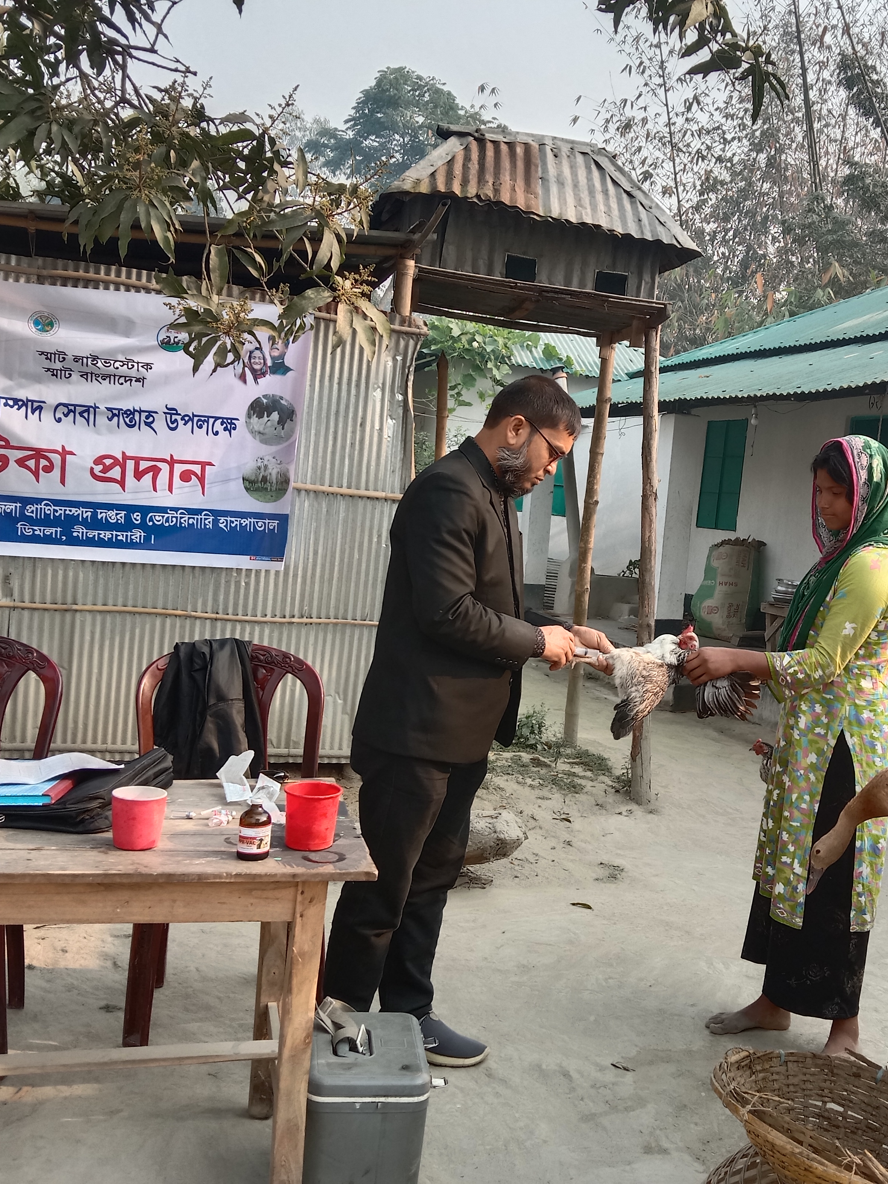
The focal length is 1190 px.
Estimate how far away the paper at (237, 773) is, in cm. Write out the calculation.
Edges: (245, 749), (245, 801)
True size ≈ 9.4 cm
Apparent size = 801 - 749 = 52 px
Depth = focal length · true size / apparent size = 1190 · 9.4 / 52 = 215.1 cm
